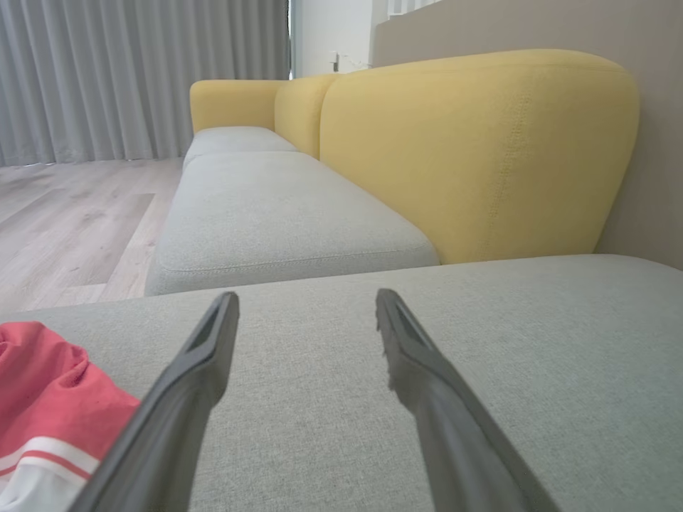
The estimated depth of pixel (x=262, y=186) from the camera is 887 mm.
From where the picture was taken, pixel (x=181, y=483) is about 59 mm away.
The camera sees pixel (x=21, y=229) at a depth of 1514 mm.
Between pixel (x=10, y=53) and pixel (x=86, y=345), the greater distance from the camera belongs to pixel (x=10, y=53).
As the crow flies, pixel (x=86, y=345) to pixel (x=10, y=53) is 3857 mm.
